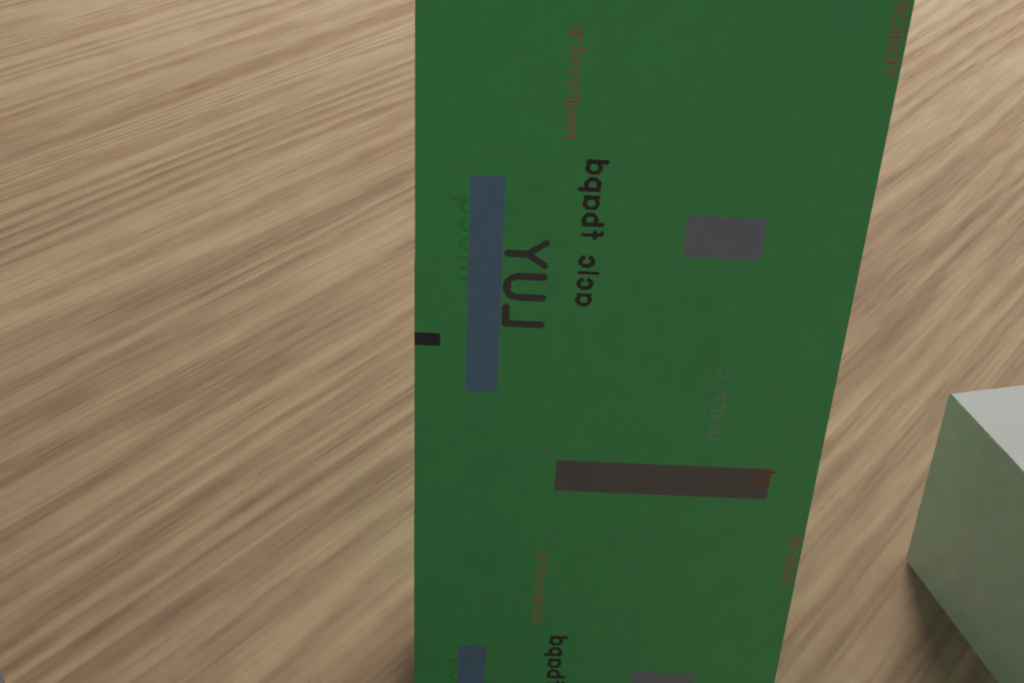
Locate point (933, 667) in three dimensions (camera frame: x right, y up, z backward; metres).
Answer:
(0.104, -0.081, -0.326)

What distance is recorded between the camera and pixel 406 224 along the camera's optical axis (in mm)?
518

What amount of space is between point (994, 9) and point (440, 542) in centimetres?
67.5

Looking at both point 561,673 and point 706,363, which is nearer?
point 706,363

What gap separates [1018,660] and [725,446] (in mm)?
140

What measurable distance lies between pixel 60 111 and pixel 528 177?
1.522 feet

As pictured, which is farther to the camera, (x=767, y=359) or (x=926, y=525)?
(x=926, y=525)

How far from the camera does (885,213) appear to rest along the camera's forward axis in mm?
544

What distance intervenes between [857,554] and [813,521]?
0.054ft

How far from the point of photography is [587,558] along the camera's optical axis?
23.2 centimetres

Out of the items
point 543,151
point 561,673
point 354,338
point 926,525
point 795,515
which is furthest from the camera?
point 354,338

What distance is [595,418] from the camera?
216 mm

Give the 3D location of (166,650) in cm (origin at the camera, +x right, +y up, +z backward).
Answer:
(-8.4, -7.5, -32.1)

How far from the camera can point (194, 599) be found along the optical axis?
336mm

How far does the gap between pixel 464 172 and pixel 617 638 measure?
9.7 cm

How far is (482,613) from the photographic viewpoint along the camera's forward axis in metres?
0.239

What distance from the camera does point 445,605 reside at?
23.8 centimetres

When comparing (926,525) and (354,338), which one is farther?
(354,338)

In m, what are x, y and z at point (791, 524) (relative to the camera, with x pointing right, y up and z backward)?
(0.048, -0.032, -0.227)

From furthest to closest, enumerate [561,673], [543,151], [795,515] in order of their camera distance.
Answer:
[561,673]
[795,515]
[543,151]

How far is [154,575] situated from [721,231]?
0.678 ft

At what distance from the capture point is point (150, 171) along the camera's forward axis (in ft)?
1.804

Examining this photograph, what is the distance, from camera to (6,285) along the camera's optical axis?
46.6 cm
